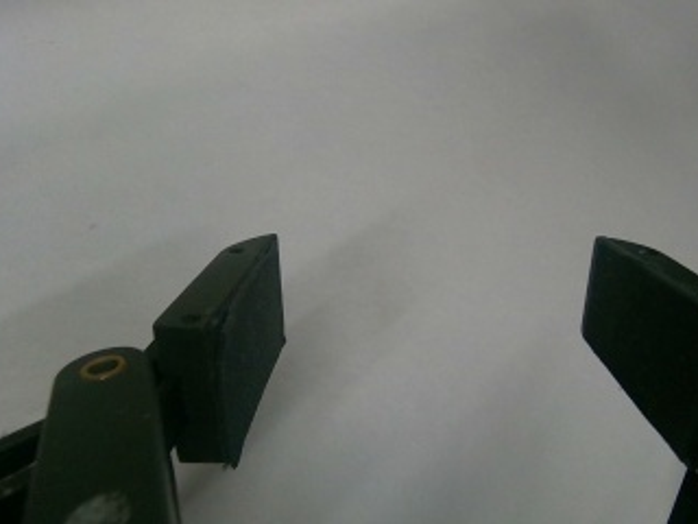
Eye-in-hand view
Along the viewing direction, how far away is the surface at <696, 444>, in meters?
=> 0.068 m
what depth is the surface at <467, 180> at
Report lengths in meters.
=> 0.192 m
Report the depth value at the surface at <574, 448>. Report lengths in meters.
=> 0.154 m
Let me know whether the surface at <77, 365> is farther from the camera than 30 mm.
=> yep
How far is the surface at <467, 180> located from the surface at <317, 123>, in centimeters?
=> 6.5 cm
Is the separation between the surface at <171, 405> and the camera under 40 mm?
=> nope
